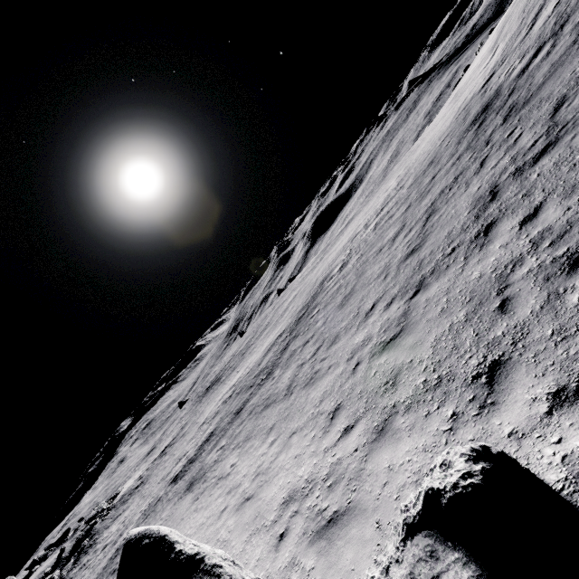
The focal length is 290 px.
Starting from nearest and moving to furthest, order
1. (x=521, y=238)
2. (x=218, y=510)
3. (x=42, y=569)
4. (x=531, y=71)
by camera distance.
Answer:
(x=521, y=238), (x=218, y=510), (x=531, y=71), (x=42, y=569)

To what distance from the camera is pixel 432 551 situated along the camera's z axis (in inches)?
95.6

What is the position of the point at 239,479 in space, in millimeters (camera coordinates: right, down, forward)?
(-1638, 6213, 9445)

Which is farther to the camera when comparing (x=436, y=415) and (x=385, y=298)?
(x=385, y=298)

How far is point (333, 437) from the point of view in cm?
667

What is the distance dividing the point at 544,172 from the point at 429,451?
646 cm

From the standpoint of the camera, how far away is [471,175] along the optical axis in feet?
31.6

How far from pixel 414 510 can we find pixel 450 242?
7.13 m

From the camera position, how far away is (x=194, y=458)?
1866cm

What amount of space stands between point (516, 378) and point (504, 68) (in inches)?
670

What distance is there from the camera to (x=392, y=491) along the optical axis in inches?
165

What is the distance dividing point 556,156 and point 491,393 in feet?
18.8

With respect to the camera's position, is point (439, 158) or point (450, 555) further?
point (439, 158)

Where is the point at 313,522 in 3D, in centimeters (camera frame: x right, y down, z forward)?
(42, 407, 506)

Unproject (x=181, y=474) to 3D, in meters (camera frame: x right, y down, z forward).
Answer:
(-6.89, 11.79, 18.45)

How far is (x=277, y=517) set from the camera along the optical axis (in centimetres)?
605

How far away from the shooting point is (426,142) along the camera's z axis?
20.5m

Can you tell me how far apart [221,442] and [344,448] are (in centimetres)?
1147

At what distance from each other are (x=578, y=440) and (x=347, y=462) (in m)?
3.71

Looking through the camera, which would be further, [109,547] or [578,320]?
[109,547]

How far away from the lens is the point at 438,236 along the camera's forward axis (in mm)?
8961

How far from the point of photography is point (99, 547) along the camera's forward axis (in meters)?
24.8

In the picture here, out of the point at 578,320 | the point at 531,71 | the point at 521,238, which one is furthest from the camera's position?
the point at 531,71
